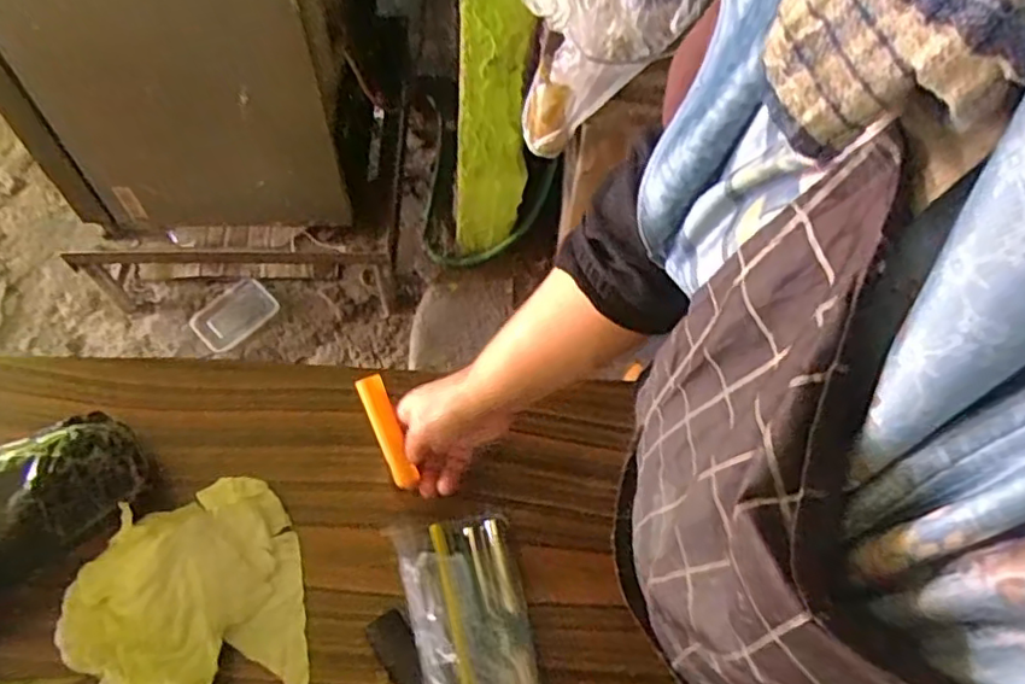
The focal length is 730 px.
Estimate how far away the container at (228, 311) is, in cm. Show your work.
Edges: (201, 342), (268, 290)
Real size ≈ 18.7 cm
Size in pixels = √((268 - 201)² + (342 - 290)²) = 85 px
Distance from the camera = focal length · real size / size in pixels = 730 · 18.7 / 85 = 160.6 cm
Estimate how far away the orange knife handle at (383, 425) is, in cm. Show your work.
Edges: (366, 376), (412, 490)
Real size ≈ 9.9 cm
Size in pixels = √((412 - 366)² + (490 - 376)²) = 123 px
Distance from the camera = focal length · real size / size in pixels = 730 · 9.9 / 123 = 58.8 cm
